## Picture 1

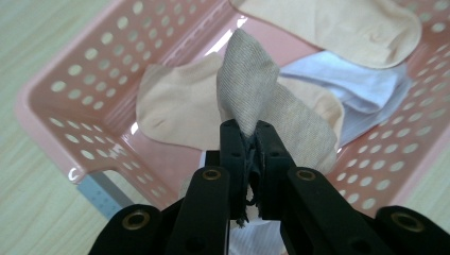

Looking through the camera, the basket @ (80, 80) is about 16.3 cm away.
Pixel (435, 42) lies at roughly 21.5 cm from the camera.
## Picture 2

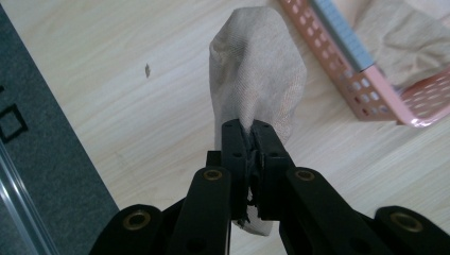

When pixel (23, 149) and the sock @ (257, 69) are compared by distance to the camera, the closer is the sock @ (257, 69).
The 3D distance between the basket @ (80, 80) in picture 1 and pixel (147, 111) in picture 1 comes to 6.1 cm.
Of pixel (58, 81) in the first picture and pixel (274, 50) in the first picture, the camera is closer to pixel (58, 81) in the first picture.
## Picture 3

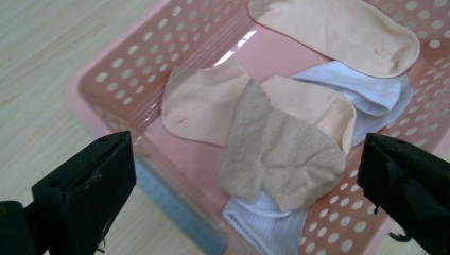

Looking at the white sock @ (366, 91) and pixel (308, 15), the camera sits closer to the white sock @ (366, 91).
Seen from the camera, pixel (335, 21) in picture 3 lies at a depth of 25.7 cm.
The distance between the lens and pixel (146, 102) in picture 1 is 20.9 cm.
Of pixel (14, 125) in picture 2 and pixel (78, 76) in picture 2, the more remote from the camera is pixel (14, 125) in picture 2.
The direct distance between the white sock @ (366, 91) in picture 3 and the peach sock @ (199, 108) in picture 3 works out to 15.6 cm.
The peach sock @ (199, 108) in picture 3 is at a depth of 22.8 cm.
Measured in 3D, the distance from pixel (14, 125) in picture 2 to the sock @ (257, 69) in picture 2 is 119.1 cm.
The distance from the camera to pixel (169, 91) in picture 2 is 27.3 cm.
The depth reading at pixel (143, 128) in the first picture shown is 21.2 cm.
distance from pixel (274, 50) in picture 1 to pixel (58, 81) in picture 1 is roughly 18.2 cm
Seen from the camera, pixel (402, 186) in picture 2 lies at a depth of 26.6 cm.
